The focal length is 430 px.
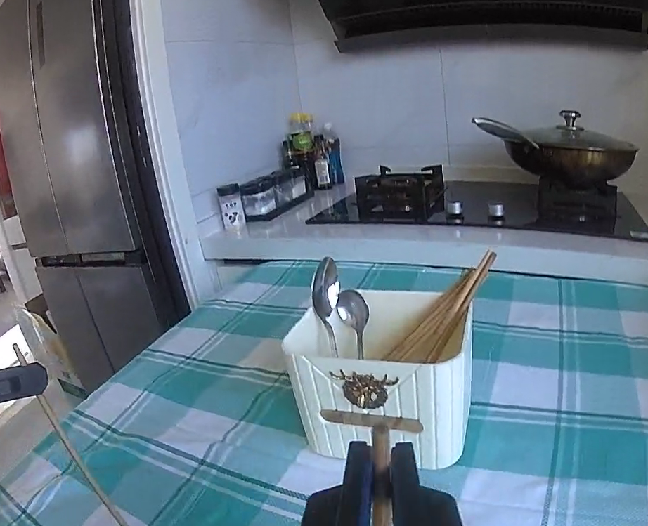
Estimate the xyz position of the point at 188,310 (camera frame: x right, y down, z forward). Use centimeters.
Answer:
(-34.5, 11.1, 105.1)

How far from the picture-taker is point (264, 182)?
1084mm

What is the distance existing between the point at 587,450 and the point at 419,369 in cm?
20.4

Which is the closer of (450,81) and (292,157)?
(450,81)

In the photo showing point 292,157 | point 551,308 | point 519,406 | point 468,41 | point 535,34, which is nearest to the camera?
point 519,406

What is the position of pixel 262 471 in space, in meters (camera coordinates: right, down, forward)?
(-0.067, 0.206, 0.396)

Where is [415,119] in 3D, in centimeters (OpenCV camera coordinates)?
(26.7, -45.0, 125.8)

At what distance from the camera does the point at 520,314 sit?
0.590 meters

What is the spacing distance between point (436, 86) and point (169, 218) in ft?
2.721

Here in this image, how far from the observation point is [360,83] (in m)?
1.290

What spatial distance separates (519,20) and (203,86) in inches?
32.25

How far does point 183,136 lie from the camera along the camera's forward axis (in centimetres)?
96.0

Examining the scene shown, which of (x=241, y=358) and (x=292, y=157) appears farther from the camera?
(x=292, y=157)

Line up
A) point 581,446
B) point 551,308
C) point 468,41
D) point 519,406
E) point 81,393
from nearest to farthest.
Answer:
point 581,446 → point 519,406 → point 551,308 → point 468,41 → point 81,393

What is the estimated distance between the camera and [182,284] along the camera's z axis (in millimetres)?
1026

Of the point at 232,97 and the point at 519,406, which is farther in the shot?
the point at 232,97

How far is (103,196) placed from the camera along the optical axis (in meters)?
1.073

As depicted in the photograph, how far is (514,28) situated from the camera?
0.942 m

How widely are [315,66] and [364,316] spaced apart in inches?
44.49

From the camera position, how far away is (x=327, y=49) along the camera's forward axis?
1292mm

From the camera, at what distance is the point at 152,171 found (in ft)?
3.049

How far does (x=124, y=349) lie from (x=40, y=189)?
639 mm

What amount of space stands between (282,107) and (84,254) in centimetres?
77.4
